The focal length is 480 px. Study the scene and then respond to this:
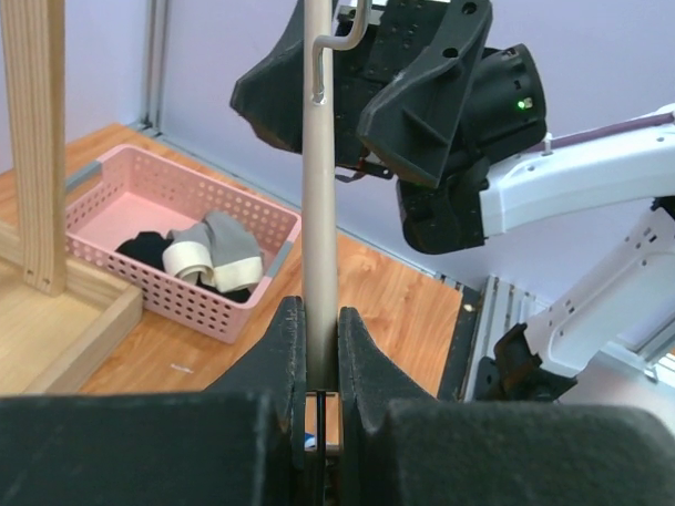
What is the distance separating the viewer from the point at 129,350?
54.7 centimetres

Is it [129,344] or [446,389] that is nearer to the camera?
[129,344]

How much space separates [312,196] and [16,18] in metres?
0.362

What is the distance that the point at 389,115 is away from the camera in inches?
8.20

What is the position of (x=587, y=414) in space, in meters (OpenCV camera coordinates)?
(0.018, 0.012, 0.034)

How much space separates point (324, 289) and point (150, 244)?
0.515m

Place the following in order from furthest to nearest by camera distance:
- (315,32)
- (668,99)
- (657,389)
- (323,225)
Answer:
(657,389)
(668,99)
(315,32)
(323,225)

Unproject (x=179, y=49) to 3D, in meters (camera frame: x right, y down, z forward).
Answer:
(-0.290, -0.373, 0.867)

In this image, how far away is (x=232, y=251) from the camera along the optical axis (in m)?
0.623

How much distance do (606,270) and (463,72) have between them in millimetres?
313

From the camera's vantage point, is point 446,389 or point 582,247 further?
point 582,247

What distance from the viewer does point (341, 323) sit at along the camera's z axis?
12.4 centimetres

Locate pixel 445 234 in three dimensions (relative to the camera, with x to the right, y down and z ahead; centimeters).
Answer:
(8.4, -1.5, 37.7)

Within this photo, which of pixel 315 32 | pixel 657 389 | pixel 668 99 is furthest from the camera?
pixel 657 389

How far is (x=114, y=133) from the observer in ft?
2.800

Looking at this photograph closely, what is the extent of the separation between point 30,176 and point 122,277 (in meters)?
0.150

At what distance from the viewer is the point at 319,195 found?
0.476 ft

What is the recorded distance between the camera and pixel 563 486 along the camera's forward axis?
0.101 ft

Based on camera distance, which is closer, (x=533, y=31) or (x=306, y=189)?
(x=306, y=189)

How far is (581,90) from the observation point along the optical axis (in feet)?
2.215

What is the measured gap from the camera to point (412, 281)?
80.2 centimetres

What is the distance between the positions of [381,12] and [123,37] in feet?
2.252

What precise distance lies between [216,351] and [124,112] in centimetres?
55.5
